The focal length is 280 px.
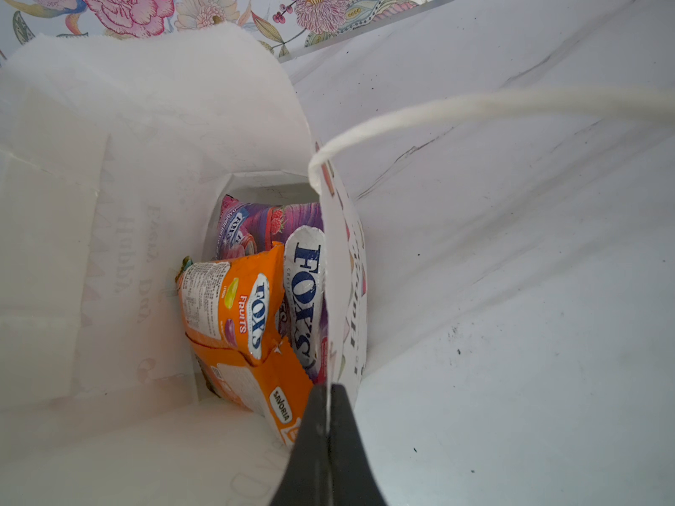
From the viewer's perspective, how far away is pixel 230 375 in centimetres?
19.0

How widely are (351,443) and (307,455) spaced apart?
11 millimetres

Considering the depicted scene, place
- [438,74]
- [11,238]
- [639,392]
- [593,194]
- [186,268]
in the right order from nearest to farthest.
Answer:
1. [11,238]
2. [186,268]
3. [639,392]
4. [593,194]
5. [438,74]

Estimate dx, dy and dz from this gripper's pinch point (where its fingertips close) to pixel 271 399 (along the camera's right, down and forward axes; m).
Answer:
(-0.035, 0.035, 0.074)

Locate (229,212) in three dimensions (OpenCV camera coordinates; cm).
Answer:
(-9.2, -3.3, 23.4)

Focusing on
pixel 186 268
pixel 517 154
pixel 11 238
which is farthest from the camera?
pixel 517 154

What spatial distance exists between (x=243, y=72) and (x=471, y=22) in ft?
1.32

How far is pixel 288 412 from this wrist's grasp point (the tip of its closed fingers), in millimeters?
92

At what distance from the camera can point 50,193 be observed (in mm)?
145

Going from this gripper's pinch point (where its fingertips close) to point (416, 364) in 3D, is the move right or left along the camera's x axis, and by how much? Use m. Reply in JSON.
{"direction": "right", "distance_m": 0.086}

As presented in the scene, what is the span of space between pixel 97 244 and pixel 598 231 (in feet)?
1.35

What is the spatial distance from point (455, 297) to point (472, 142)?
0.573ft

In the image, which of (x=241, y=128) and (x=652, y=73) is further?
(x=652, y=73)

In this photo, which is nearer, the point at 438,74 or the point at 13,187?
the point at 13,187

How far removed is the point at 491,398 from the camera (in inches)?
10.85

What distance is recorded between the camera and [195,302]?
19.6cm

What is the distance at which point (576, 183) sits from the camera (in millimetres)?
295

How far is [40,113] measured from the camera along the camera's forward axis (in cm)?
13.9

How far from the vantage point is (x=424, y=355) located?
30.1 cm

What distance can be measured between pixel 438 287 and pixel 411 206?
95 millimetres

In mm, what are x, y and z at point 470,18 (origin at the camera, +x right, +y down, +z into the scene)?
(182, -302, 382)

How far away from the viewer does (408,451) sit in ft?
0.94

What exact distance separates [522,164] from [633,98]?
0.12 meters

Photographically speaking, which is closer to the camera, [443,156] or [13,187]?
[13,187]

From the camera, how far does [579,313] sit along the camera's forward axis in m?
0.27

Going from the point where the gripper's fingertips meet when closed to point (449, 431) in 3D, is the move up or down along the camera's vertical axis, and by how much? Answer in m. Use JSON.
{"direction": "down", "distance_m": 0.111}

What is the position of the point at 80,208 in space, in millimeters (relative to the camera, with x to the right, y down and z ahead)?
(-151, -25, 158)
